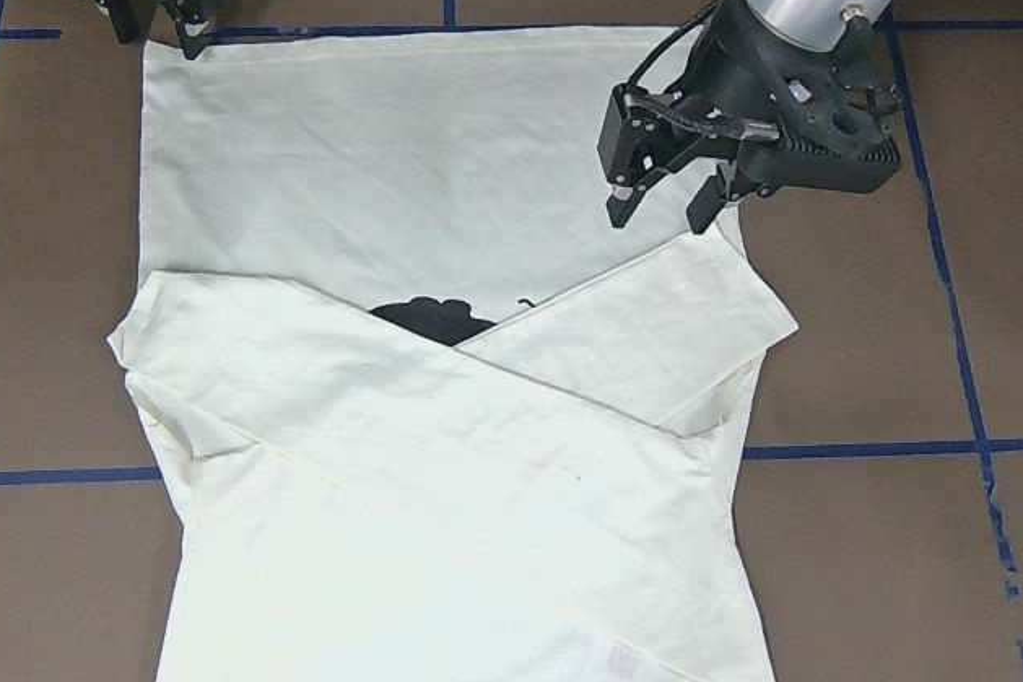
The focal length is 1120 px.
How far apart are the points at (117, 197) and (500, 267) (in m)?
0.32
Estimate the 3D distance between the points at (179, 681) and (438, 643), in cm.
17.3
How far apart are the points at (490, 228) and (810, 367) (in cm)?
27.8
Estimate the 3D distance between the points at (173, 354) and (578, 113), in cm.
38.9
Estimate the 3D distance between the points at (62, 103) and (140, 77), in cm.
6.8
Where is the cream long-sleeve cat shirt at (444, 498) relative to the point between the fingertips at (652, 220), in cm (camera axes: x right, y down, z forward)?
-14.3, 19.5, 7.9
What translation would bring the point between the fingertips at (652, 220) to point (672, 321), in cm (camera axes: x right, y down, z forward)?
3.1, 6.7, 14.9
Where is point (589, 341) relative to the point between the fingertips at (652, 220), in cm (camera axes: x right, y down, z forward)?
-3.5, 8.2, 14.0
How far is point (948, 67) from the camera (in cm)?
101.1
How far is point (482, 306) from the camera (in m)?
0.88
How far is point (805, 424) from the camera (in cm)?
85.7
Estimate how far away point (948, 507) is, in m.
0.84
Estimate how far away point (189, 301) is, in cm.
85.5
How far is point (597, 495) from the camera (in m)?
0.82
